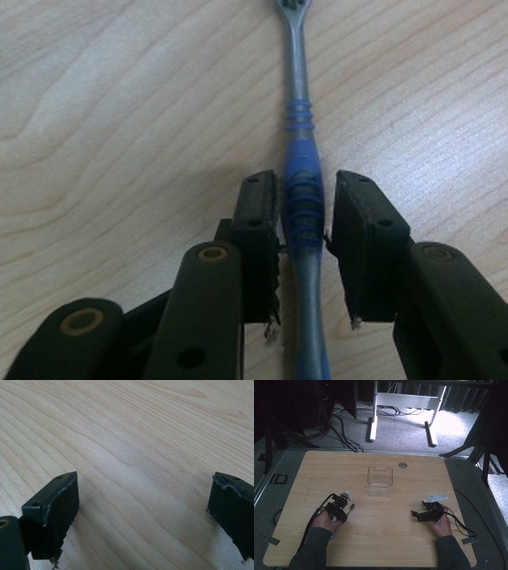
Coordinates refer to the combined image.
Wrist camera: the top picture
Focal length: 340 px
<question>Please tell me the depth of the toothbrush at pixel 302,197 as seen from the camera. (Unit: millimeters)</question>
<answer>about 91 mm</answer>
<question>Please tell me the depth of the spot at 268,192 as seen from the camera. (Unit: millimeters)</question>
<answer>about 86 mm</answer>
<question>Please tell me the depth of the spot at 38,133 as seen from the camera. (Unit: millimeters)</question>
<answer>about 114 mm</answer>
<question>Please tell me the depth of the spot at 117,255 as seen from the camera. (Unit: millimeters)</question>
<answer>about 120 mm</answer>
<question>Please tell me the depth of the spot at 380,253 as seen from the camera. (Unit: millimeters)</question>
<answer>about 72 mm</answer>
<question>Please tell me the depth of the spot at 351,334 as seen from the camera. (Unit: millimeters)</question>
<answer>about 123 mm</answer>
